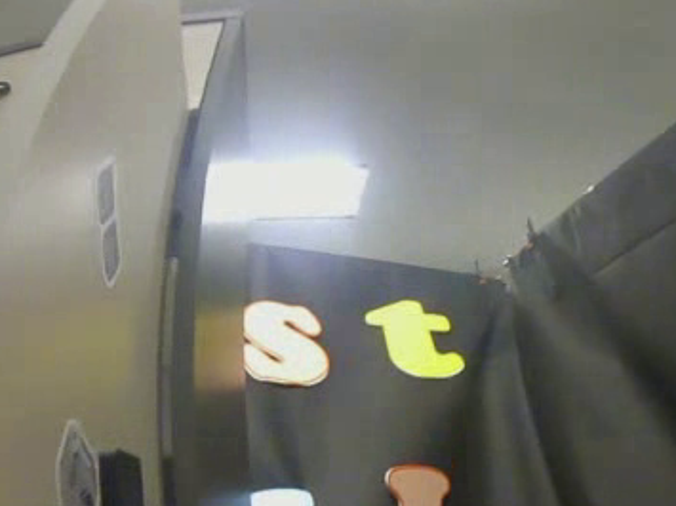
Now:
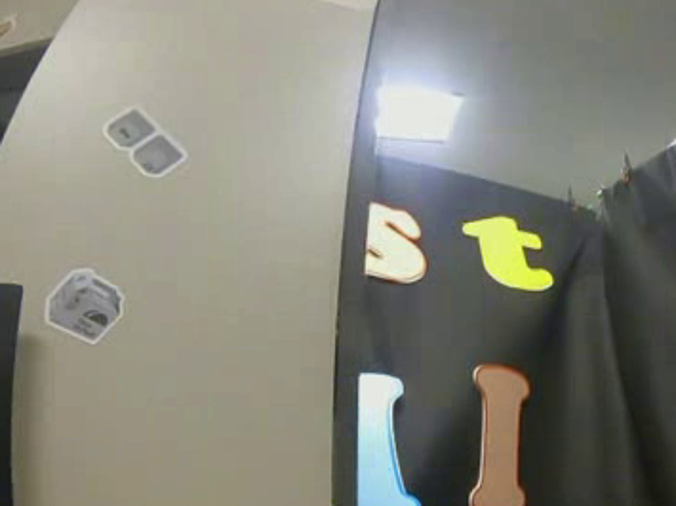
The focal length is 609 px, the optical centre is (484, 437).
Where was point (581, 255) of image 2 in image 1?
[492, 332]
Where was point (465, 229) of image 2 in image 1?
[368, 318]
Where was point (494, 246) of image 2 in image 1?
[399, 333]
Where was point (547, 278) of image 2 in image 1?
[457, 362]
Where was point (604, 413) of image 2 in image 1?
[529, 495]
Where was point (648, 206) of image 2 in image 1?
[555, 272]
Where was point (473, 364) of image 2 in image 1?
[385, 465]
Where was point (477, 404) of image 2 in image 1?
out of view
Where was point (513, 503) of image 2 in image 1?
out of view
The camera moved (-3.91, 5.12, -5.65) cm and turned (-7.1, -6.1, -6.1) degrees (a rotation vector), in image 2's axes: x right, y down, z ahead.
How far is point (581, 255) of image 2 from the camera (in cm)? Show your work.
Same point in image 1: (492, 332)
Lens distortion: too large to triangulate
Depth: about 133.0 cm
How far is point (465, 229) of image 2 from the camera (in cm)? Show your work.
Same point in image 1: (368, 318)
Lens distortion: too large to triangulate
Depth: about 117.6 cm
